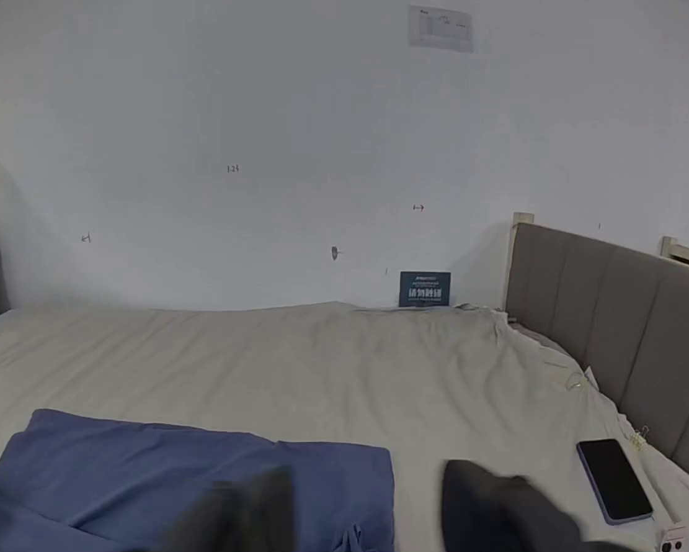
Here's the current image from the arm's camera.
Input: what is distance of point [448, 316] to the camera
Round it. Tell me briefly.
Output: The camera sees point [448, 316] at a depth of 105 cm.
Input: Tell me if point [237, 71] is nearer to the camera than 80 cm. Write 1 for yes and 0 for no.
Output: 0
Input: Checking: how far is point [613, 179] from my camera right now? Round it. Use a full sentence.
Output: The distance between the camera and point [613, 179] comes out to 108 cm.
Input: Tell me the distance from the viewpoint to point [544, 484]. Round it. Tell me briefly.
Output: The range from the camera to point [544, 484] is 37 cm.
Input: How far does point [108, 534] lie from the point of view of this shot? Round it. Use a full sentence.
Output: The distance between the camera and point [108, 534] comes out to 29 cm.
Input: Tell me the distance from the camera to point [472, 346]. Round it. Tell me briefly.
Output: Measured from the camera, point [472, 346] is 80 cm away.
